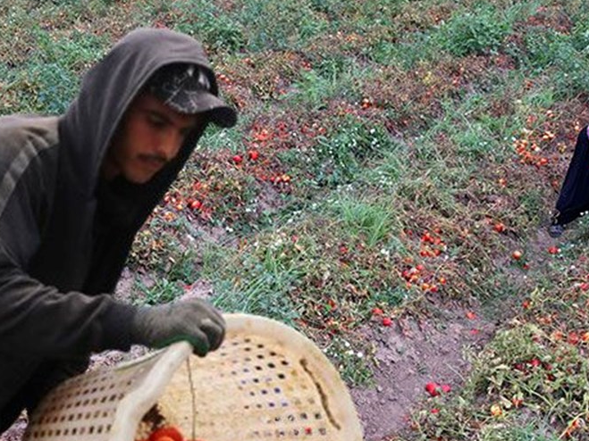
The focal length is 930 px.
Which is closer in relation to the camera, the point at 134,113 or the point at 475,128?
the point at 134,113

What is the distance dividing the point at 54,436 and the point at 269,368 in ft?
1.73

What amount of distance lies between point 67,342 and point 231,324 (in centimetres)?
34

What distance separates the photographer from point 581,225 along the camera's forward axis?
6067 mm

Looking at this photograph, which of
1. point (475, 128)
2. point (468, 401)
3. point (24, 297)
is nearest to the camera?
point (24, 297)

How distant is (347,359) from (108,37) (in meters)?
6.52

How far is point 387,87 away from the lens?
8.10m

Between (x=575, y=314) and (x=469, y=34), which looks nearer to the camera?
(x=575, y=314)

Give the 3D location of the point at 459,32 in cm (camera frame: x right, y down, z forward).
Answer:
(173, -197, 964)

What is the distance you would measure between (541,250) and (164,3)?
6838 millimetres

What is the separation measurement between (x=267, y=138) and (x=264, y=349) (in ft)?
16.3

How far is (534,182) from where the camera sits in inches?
266

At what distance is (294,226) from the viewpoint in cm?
560

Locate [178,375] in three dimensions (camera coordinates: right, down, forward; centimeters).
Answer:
(-29, 39, 237)

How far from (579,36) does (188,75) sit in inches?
346

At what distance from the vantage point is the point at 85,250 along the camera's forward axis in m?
2.03

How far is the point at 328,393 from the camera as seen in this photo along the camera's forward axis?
2.23m

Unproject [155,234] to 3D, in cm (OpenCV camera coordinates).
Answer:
(-82, 8, 560)

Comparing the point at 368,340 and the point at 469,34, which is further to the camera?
the point at 469,34

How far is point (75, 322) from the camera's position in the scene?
1.80 meters

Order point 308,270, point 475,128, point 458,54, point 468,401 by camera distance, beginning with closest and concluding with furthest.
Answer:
point 468,401
point 308,270
point 475,128
point 458,54

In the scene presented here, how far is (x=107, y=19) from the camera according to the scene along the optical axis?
429 inches

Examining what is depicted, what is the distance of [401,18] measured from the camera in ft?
35.2
